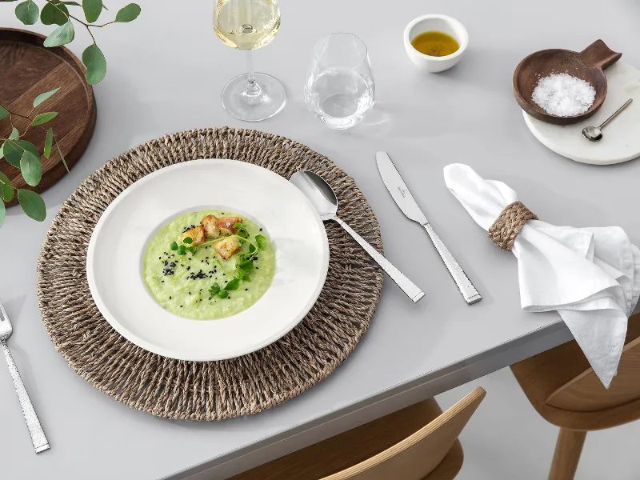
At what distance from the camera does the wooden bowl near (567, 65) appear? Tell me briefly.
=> 138 centimetres or so.
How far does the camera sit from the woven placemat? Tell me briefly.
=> The depth is 117 centimetres.
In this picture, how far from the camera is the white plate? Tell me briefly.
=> Maybe 126 centimetres.
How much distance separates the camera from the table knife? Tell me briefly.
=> Estimated at 128 centimetres.
